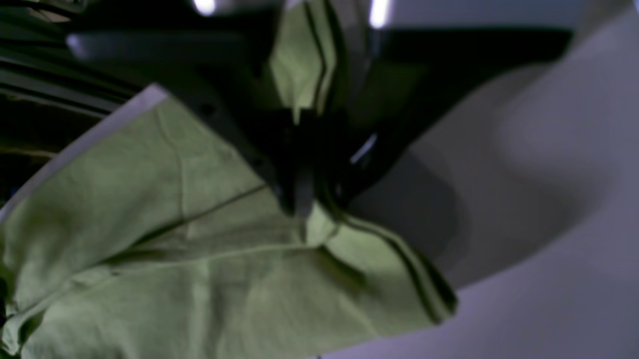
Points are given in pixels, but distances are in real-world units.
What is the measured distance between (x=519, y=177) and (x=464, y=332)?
0.199 ft

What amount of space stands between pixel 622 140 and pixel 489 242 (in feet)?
0.180

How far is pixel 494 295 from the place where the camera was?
0.317 feet

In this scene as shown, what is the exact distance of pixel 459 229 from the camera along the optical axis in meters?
0.104

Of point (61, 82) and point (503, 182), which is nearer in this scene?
point (503, 182)

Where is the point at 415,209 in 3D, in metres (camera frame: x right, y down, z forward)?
(0.042, 0.014, 0.111)

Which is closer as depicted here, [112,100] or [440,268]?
[440,268]

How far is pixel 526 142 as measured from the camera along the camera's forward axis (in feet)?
0.325

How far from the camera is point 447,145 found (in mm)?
110

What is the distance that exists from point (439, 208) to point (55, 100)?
39.1cm

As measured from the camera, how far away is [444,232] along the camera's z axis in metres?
0.106

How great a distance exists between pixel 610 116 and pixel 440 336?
0.099 metres

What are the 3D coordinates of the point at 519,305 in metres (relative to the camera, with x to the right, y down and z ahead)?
(0.070, 0.044, 0.093)

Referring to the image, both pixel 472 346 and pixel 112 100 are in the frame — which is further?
pixel 112 100

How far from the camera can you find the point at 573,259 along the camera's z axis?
89mm

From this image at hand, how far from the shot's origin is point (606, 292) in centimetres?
8.3

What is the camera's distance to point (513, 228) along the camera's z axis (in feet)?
0.318
